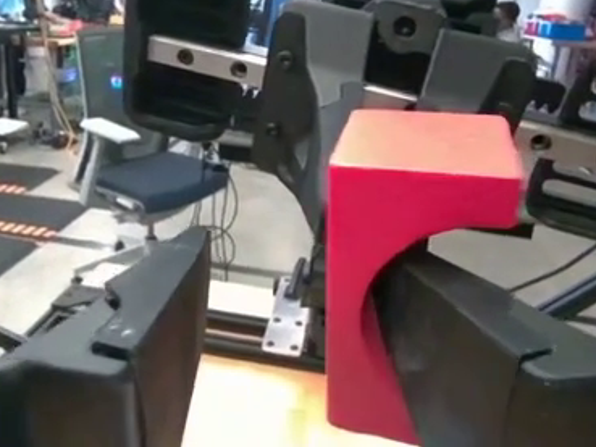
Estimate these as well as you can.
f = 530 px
<question>How far does the red arch block sit to either side of the jaws?</question>
<answer>Right 0.018 metres</answer>
